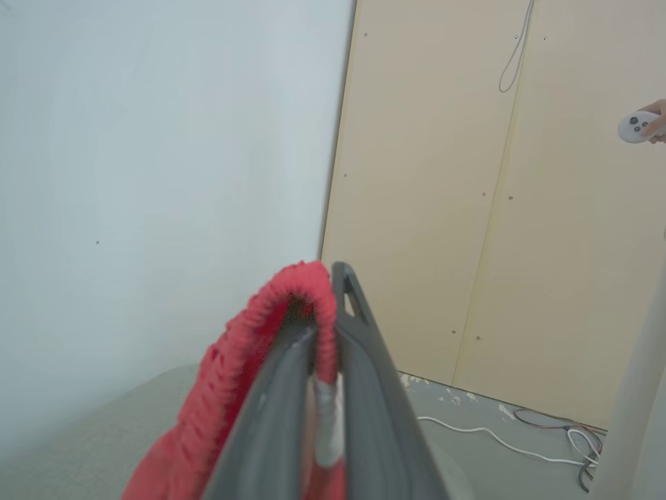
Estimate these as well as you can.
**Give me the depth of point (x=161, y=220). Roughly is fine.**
25 inches

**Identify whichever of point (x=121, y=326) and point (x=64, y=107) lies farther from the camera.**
point (x=121, y=326)

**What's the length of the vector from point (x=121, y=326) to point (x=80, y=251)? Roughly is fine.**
7 inches

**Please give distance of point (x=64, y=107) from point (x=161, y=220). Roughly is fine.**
9 inches

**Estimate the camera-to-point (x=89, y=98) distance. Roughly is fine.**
19 inches

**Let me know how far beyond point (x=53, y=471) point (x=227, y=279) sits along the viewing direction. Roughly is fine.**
20 inches

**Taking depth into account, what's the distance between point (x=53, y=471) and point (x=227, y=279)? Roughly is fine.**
21 inches

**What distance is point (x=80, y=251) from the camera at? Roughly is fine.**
20 inches

